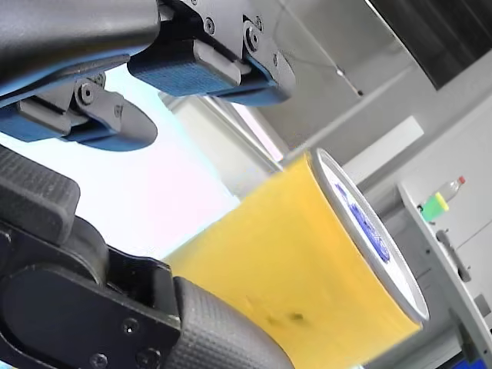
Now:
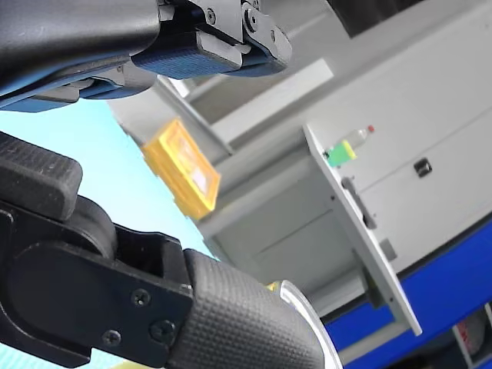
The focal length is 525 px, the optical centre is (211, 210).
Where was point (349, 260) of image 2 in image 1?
[446, 320]
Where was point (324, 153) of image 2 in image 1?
[418, 206]
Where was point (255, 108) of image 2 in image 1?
[350, 172]
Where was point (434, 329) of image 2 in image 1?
out of view
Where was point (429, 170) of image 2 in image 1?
out of view
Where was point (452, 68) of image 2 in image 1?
out of view
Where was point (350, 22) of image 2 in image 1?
[435, 75]
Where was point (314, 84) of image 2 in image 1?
[405, 143]
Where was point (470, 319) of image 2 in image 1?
out of view
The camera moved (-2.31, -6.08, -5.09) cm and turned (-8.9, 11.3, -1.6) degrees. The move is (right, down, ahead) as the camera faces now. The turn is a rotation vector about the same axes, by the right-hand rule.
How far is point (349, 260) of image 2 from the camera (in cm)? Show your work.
In image 1: (446, 320)
Lens distortion: too large to triangulate
Depth ≈ 252.0 cm
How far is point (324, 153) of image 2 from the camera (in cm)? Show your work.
In image 1: (418, 206)
Lens distortion: too large to triangulate
Depth ≈ 175.5 cm
